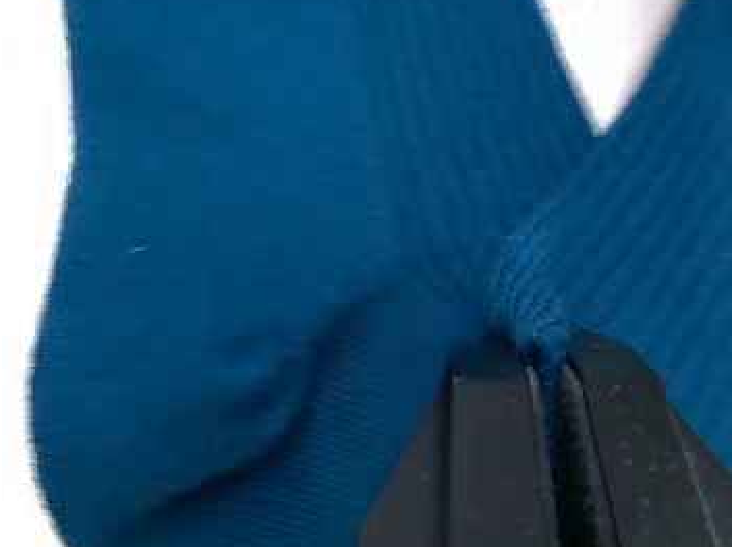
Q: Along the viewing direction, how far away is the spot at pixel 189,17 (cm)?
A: about 12 cm
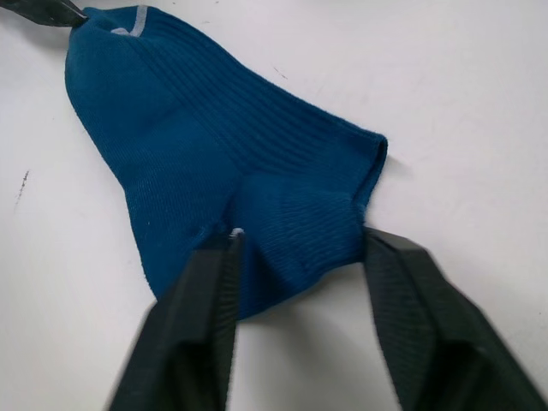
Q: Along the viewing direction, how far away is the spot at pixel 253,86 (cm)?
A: about 14 cm
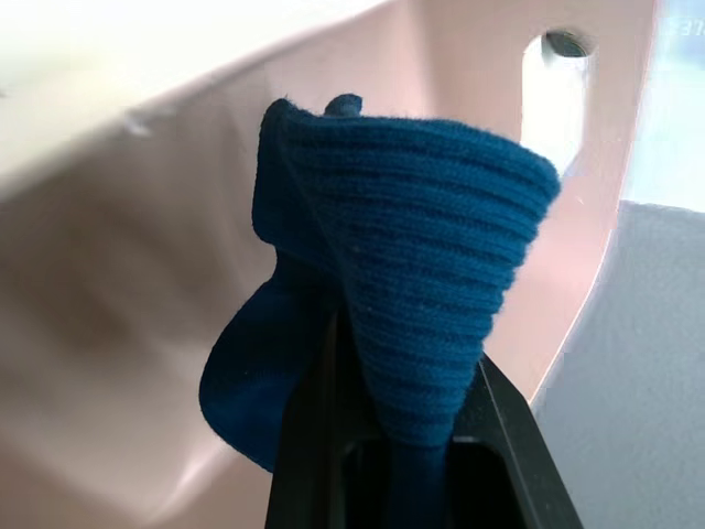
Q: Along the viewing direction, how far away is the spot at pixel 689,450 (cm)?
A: about 35 cm
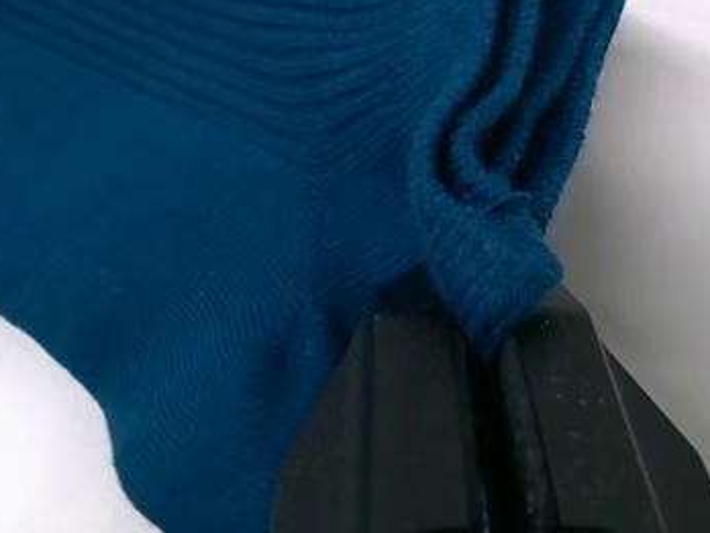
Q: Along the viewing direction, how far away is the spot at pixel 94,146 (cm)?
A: about 13 cm
